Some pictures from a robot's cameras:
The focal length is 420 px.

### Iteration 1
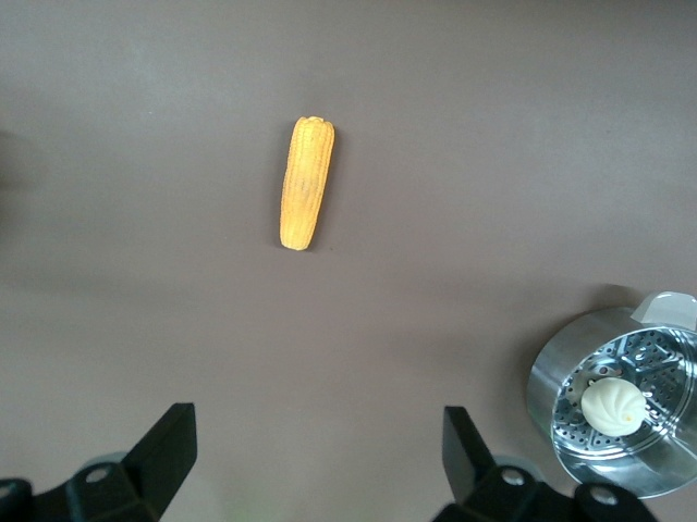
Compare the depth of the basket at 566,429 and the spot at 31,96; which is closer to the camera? the spot at 31,96

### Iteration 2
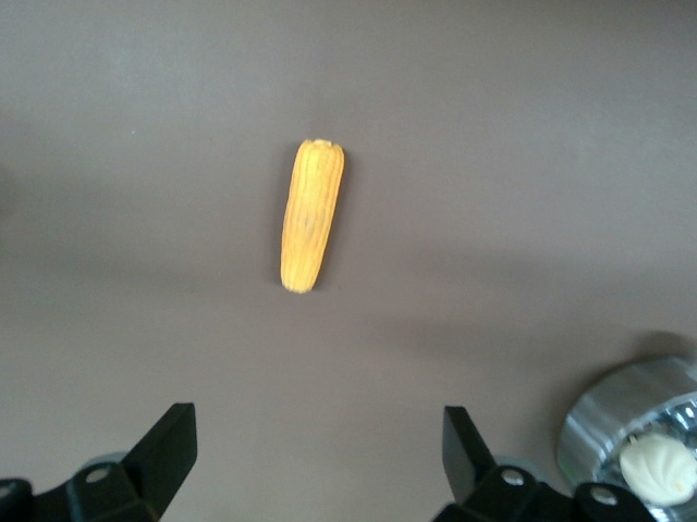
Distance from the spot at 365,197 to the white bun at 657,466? approx. 45.1 centimeters

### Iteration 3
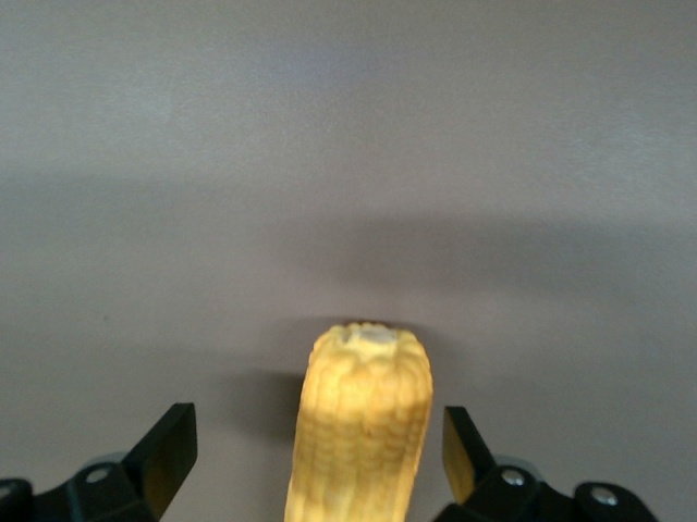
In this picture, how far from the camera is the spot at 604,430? approx. 18.2 centimeters
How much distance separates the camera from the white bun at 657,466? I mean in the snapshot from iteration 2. approx. 47.7 centimeters
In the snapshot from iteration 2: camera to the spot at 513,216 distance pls approx. 45.3 centimeters
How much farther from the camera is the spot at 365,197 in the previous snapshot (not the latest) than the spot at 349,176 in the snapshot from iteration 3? 28.6 centimeters
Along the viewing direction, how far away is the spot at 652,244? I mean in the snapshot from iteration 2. approx. 45.9 centimeters
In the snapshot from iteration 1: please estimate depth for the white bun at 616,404 approx. 54.2 centimeters
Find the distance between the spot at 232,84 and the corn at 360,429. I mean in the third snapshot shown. approx. 13.6 centimeters
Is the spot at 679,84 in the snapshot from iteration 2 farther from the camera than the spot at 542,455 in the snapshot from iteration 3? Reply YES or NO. YES
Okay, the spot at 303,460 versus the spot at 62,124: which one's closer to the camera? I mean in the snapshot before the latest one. the spot at 62,124
